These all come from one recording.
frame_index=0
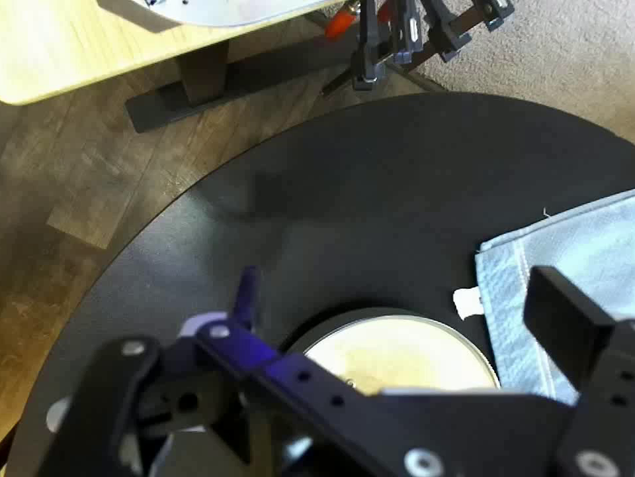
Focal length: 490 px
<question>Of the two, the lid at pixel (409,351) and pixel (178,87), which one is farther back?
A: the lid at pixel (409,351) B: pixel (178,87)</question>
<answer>B</answer>
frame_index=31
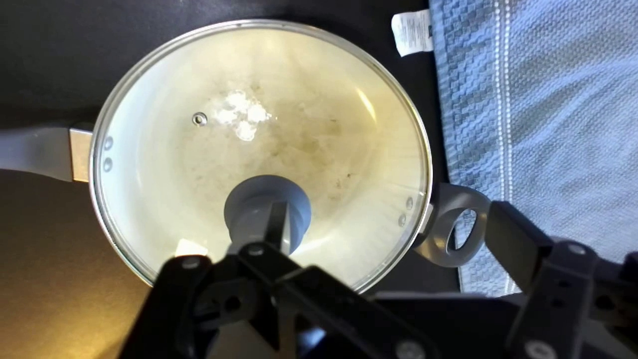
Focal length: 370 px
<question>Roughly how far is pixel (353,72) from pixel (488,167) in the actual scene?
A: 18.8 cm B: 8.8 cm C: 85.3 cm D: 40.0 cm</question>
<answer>A</answer>
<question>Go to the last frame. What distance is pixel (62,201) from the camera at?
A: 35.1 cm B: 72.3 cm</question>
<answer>A</answer>
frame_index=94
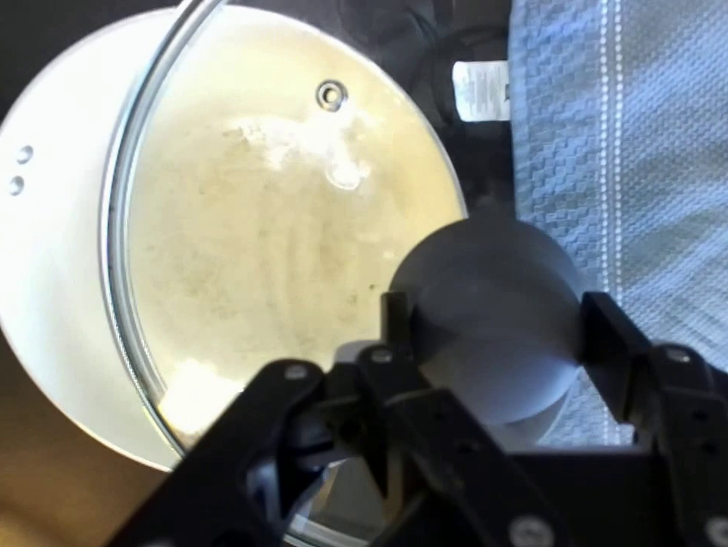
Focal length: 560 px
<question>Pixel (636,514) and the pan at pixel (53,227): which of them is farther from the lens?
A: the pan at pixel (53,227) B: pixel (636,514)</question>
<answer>A</answer>
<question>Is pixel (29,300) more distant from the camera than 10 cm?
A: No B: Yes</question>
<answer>B</answer>
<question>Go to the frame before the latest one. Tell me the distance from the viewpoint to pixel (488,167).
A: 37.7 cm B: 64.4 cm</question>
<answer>A</answer>
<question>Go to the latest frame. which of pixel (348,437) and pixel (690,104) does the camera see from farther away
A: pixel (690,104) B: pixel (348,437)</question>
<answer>A</answer>
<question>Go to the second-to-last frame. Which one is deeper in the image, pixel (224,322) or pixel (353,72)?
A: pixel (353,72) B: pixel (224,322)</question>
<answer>A</answer>
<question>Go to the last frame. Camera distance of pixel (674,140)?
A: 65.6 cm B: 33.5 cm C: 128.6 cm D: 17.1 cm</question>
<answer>B</answer>
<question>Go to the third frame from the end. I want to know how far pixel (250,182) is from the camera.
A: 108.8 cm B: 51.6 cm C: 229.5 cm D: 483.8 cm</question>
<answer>B</answer>
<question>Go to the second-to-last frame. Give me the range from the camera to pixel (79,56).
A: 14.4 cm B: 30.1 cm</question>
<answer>B</answer>
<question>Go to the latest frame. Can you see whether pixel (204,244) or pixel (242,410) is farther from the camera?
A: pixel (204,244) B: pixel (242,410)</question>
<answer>A</answer>
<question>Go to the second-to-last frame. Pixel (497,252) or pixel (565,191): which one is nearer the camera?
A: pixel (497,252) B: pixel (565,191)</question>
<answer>A</answer>
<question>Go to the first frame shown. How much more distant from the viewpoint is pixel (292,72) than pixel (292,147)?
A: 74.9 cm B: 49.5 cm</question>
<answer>A</answer>
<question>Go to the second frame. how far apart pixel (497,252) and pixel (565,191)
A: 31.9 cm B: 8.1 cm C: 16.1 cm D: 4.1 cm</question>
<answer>A</answer>
